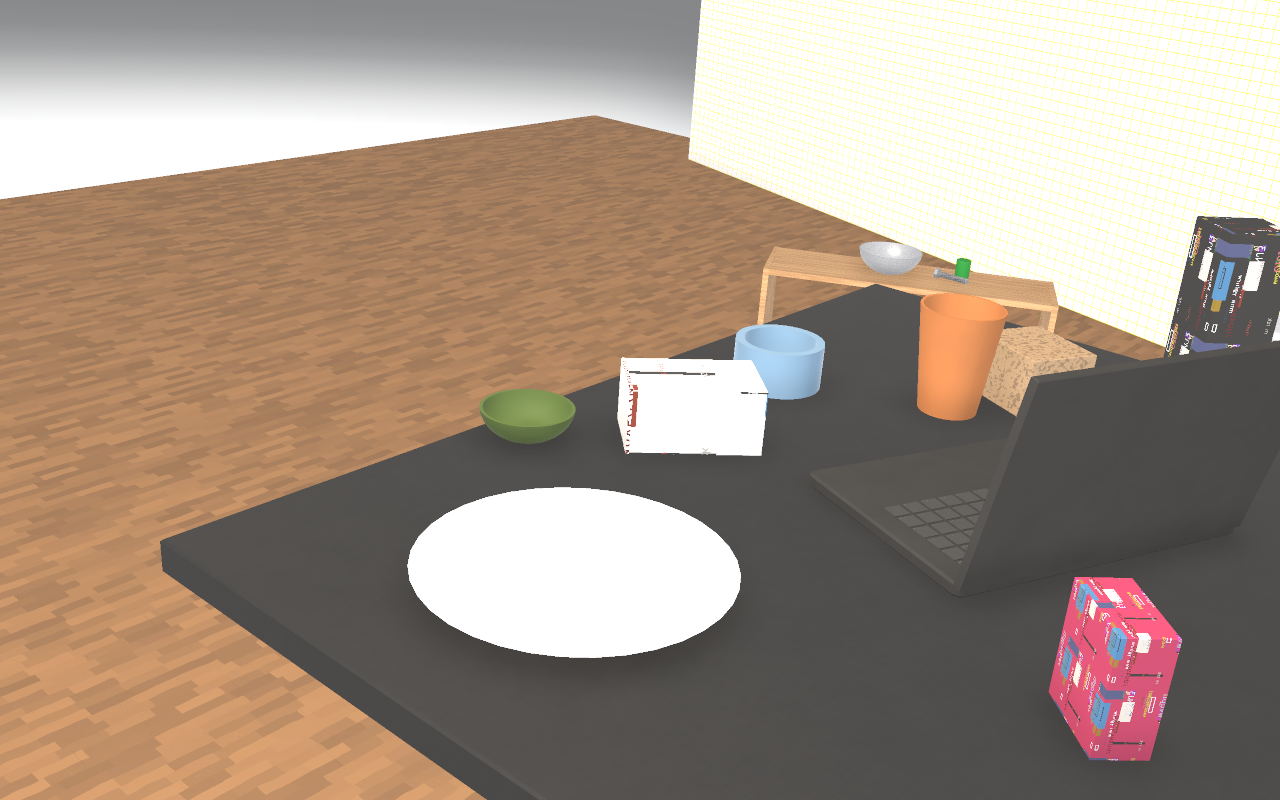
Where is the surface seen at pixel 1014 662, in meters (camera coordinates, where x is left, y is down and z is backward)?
(-0.263, 0.184, -0.910)

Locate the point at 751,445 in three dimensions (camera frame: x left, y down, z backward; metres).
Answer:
(-0.102, 0.042, -1.191)

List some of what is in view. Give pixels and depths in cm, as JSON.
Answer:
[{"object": "bowl", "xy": [527, 414], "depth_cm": 123.0}, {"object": "box", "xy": [1113, 668], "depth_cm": 78.6}]

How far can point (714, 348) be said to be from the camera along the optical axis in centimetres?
145.2

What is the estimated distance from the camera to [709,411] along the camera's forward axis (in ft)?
3.848

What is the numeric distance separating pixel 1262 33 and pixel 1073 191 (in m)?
0.835

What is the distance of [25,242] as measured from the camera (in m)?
4.534

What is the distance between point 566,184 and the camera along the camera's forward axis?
584.7 centimetres

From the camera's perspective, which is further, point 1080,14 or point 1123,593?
point 1080,14

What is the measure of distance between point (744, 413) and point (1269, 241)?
23.02 inches

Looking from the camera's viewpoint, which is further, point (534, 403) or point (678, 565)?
point (534, 403)

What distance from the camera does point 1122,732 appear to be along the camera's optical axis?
80.6 cm

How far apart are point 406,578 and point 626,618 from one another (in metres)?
0.169

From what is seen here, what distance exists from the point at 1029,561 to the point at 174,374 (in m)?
3.001

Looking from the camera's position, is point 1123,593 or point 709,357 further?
point 709,357

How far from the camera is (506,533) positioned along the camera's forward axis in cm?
101.5

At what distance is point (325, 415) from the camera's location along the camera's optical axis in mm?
3364

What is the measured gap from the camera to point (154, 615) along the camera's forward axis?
8.099ft
